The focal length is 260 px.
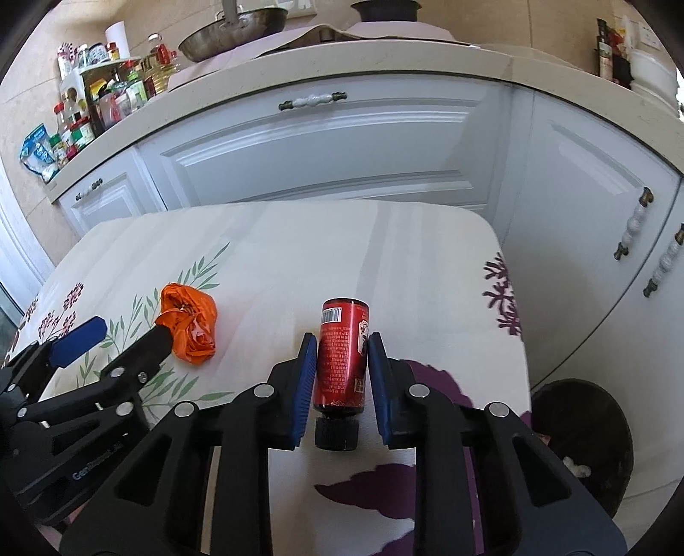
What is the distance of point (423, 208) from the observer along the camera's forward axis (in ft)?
0.78

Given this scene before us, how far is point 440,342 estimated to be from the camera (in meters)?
0.14

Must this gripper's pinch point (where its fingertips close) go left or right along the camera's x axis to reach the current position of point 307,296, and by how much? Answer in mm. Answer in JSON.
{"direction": "left", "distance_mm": 25}

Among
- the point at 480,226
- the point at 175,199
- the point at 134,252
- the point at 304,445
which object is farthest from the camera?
the point at 175,199

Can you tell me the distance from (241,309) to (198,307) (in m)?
0.04

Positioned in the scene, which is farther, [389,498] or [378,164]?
[378,164]

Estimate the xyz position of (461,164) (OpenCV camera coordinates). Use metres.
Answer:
(0.258, -0.243, 0.501)

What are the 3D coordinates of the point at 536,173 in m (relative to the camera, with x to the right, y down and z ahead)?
(0.388, -0.207, 0.394)

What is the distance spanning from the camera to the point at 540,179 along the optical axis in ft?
1.27

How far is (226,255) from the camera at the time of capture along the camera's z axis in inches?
8.81

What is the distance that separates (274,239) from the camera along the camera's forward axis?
230 mm

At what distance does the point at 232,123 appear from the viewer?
39.8cm

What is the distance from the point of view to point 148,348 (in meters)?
0.10

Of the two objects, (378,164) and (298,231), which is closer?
(298,231)

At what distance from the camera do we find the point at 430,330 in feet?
0.48

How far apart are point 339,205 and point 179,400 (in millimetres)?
219

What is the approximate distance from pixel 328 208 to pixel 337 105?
0.925 ft

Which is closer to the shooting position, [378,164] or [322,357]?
[322,357]

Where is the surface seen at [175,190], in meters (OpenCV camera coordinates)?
(-0.378, -0.191, 0.484)

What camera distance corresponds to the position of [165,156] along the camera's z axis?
0.42m

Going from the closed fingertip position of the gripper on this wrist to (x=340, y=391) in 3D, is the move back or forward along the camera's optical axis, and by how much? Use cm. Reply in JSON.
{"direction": "back", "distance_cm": 2.6}

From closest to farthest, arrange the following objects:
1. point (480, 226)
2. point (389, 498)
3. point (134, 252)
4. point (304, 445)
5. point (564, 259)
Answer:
point (389, 498), point (304, 445), point (480, 226), point (134, 252), point (564, 259)

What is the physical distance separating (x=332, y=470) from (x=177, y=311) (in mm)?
124

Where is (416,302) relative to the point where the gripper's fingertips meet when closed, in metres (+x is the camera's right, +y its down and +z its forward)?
(0.046, -0.020, 0.034)

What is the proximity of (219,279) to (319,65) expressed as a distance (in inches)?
14.89

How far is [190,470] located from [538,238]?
2.006 ft

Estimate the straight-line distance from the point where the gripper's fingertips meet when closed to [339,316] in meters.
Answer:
0.02
